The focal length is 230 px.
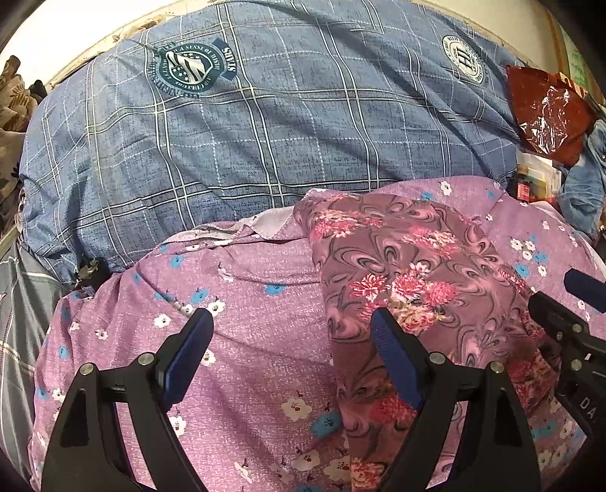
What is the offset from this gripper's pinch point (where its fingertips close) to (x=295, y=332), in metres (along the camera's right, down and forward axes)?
(0.004, 0.040, 0.067)

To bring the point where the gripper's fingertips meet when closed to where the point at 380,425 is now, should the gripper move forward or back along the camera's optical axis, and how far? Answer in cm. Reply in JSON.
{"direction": "back", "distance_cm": 2.9}

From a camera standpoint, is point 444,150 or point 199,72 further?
point 444,150

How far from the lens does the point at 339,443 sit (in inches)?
4.42

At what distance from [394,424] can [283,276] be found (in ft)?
0.61

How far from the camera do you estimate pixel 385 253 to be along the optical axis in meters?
0.18

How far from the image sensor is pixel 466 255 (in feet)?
0.58

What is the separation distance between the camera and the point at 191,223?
0.33 meters

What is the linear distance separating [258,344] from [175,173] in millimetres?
254

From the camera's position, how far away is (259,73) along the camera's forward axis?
0.879 ft

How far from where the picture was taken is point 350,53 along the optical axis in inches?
10.39

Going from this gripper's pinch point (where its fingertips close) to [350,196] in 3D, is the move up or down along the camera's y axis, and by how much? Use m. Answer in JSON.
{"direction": "up", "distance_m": 0.094}

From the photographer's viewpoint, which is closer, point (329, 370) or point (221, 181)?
point (329, 370)

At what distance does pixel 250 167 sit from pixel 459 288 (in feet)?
0.94

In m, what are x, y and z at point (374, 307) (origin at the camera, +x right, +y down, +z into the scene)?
(0.059, 0.042, 0.156)

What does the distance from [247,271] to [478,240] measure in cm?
27.1

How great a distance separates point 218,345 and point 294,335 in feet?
0.22

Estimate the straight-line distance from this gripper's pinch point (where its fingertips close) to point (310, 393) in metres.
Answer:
0.07

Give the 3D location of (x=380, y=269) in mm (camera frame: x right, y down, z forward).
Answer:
(68, 17, 170)

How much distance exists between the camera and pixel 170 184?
0.973 ft

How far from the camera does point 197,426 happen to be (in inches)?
4.78

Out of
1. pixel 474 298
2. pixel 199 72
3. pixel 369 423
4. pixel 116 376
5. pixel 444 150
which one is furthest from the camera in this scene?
pixel 444 150

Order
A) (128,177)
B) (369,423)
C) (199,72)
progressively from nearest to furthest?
(369,423) < (199,72) < (128,177)

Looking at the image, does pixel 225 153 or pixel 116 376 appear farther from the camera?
pixel 225 153

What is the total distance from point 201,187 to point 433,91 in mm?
413

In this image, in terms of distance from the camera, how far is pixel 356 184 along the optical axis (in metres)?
0.33

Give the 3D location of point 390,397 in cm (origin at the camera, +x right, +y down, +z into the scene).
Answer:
(6.0, 9.1, 11.2)
